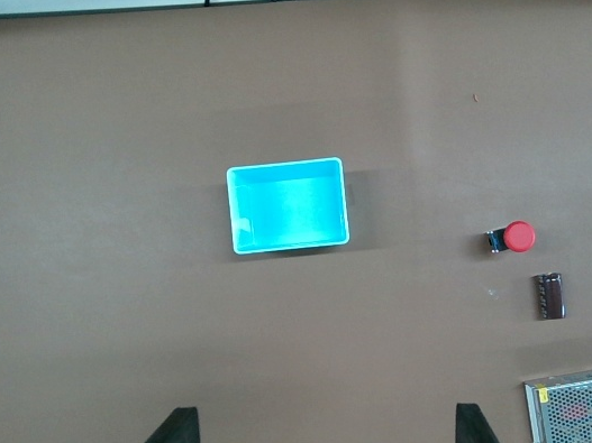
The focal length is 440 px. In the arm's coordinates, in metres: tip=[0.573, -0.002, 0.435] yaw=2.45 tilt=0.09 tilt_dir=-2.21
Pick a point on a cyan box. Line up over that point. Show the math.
Cyan box: pixel (288, 245)
Where the gripper would land: (352, 298)
Offset right in the picture ≈ -0.086 m
Offset up in the picture ≈ 0.076 m
Picture right, in the arm's axes = (cos(yaw), sin(yaw)) = (cos(2.45), sin(2.45)) = (-0.770, 0.638)
Picture up, in the arm's axes = (-sin(yaw), cos(yaw)) = (-0.638, -0.770)
Move = offset right × picture right + offset up × picture up = -0.086 × (-0.770, 0.638) + 0.076 × (-0.638, -0.770) = (0.018, -0.113) m
Target = tip + move = (0.573, -0.002) + (0.018, -0.113) = (0.591, -0.115) m
Length of the move = √(0.018² + (-0.113)²) = 0.114 m
Lined up before moving (within 0.02 m)? 0.114 ≥ 0.02, so no
